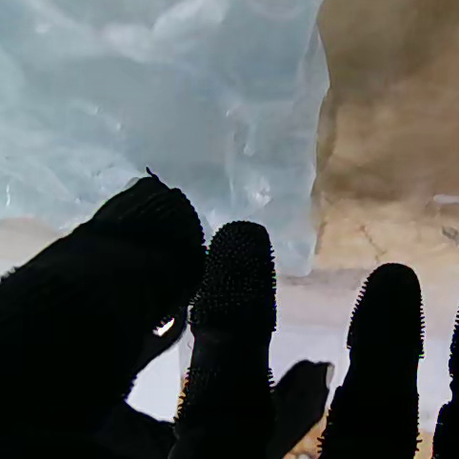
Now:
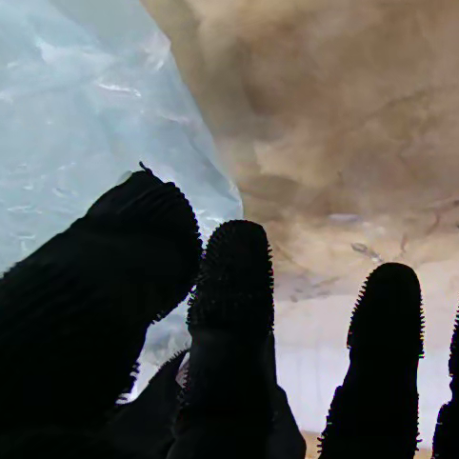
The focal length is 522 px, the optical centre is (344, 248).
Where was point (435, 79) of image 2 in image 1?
out of view
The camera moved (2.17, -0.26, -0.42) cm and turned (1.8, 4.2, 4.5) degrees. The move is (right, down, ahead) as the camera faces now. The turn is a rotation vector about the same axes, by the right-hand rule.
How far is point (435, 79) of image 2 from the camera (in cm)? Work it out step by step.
Match in image 1: out of view, so can't triangulate
Depth ≈ 10.1 cm
